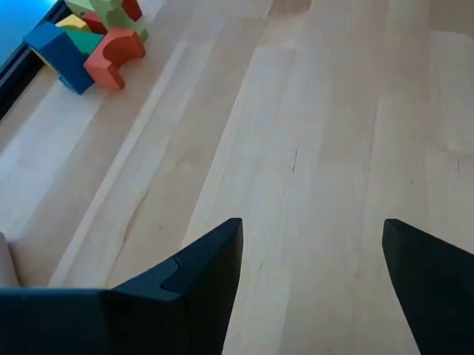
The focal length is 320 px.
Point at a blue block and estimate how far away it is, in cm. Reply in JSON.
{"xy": [48, 39], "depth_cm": 29.6}
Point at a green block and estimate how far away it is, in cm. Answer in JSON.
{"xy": [86, 39], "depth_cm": 33.9}
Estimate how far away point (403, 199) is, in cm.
26.4
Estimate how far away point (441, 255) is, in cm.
7.7
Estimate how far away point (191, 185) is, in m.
0.282
